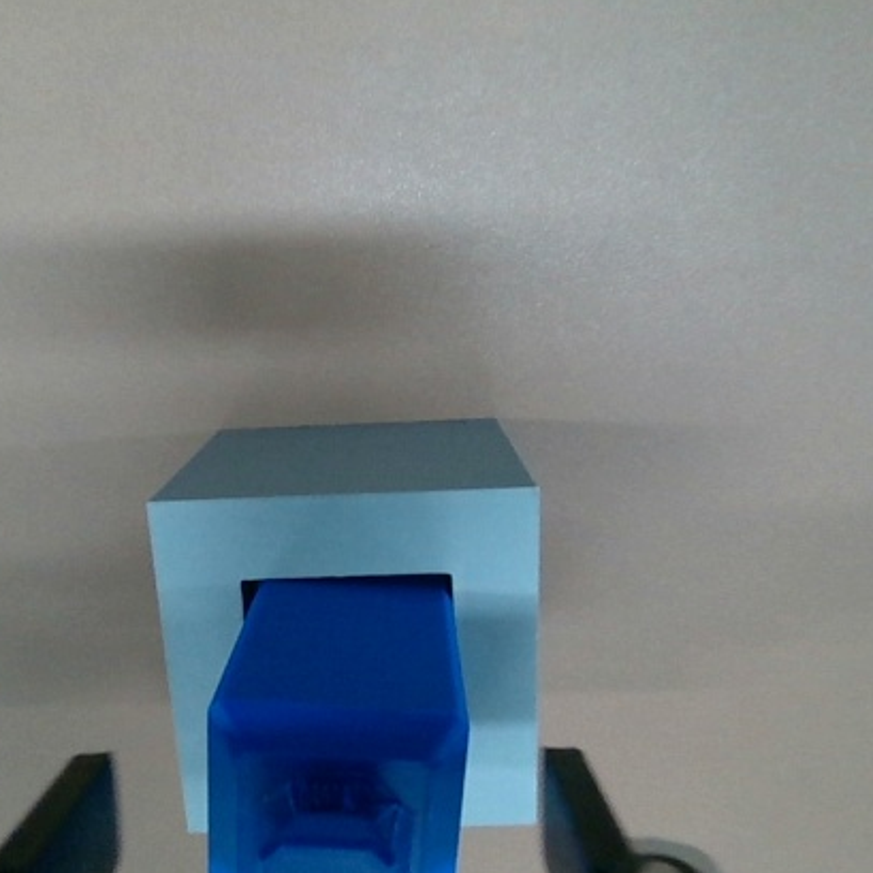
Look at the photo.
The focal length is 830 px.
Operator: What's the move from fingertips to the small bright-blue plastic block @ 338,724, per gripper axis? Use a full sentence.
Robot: The TCP reaches the small bright-blue plastic block @ 338,724 after a tool-frame translation of 0.0 in right, 0.4 in up and 0.4 in back.
